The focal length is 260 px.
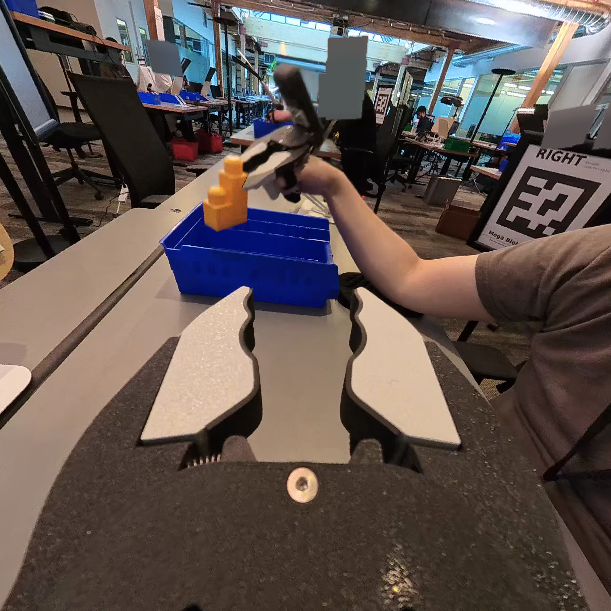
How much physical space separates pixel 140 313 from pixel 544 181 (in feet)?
3.072

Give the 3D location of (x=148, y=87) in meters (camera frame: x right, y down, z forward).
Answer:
(-2.330, -3.228, 3.804)

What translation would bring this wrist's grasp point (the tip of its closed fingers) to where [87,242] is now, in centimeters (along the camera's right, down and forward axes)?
(-46.9, -12.7, 40.8)

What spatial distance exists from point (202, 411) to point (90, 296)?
0.489m

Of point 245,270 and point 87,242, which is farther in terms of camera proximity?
point 87,242

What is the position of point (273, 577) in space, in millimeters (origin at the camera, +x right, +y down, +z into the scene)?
(-5, 41, 39)

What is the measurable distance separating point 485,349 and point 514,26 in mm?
6877

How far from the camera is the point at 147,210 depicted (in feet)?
2.393

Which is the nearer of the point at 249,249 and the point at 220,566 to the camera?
the point at 220,566

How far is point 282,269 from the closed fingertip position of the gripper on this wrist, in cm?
28.4

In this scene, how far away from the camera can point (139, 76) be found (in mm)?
3775

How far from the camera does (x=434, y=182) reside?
3758 mm

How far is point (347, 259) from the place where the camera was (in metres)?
0.663

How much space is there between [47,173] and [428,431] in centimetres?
108.9

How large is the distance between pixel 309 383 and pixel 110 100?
55.94 inches

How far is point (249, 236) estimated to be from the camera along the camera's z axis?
59.1 cm

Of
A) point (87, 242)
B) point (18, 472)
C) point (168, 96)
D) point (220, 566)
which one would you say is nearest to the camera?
point (220, 566)

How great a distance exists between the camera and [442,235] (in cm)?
301.0

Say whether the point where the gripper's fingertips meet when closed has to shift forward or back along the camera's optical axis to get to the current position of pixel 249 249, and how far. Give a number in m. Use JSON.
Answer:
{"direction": "forward", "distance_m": 0.465}

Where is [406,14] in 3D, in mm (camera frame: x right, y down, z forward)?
(1690, -4868, 4288)

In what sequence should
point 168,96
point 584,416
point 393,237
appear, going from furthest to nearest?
point 168,96 → point 393,237 → point 584,416

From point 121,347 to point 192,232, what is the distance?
0.834ft

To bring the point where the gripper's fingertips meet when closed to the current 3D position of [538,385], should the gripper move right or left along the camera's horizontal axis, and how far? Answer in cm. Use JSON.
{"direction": "right", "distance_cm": 32.4}

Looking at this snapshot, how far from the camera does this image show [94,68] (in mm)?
2122

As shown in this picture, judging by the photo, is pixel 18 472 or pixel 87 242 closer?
pixel 18 472

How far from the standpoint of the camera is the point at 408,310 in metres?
0.503

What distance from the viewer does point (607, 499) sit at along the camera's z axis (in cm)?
26.8
